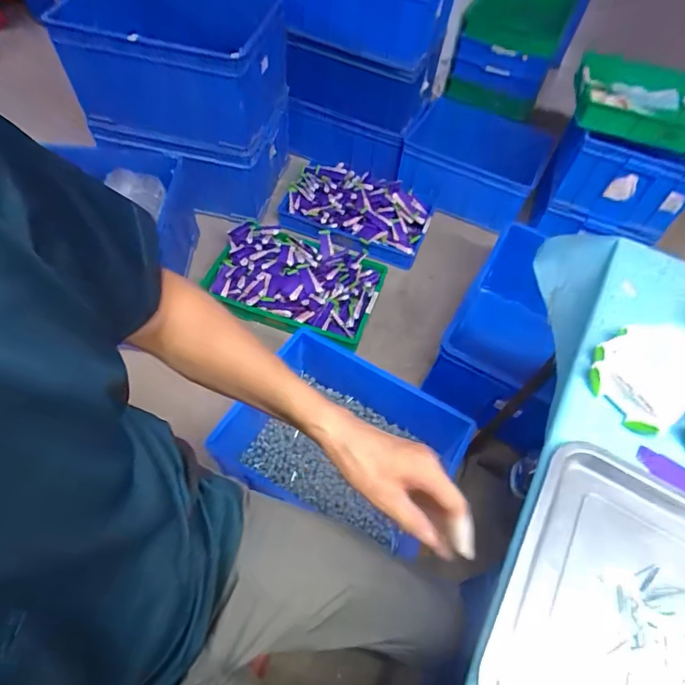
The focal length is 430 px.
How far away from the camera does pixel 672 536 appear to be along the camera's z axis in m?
0.42

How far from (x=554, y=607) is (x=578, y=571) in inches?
1.75

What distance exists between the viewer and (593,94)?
5.119 ft

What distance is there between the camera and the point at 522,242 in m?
1.41

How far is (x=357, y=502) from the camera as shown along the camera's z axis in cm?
108.6

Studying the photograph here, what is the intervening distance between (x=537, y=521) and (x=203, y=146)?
1.40m

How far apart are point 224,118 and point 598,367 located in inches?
49.29

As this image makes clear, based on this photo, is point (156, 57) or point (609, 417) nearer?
point (609, 417)

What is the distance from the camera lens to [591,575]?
39.1 cm

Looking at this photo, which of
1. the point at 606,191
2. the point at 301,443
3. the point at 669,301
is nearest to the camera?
the point at 669,301

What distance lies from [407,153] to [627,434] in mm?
1455

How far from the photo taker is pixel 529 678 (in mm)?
337

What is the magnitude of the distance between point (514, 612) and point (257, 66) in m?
1.43

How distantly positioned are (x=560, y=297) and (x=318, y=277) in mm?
791

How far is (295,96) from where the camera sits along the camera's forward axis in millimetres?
1680

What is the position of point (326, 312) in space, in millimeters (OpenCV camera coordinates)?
(-50, -87, 1349)

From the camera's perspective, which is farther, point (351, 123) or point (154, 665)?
point (351, 123)

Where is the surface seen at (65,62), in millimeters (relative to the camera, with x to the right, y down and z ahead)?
(-741, -740, 1236)

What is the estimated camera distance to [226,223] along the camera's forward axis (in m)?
1.65

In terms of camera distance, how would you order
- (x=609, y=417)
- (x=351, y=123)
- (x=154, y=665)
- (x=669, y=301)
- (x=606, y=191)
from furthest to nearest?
(x=351, y=123) → (x=606, y=191) → (x=669, y=301) → (x=609, y=417) → (x=154, y=665)

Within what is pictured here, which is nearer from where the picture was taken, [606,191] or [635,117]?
[635,117]

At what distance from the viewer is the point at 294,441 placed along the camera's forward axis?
1160 millimetres

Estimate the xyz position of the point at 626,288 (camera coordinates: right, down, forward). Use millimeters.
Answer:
(393, -71, 595)
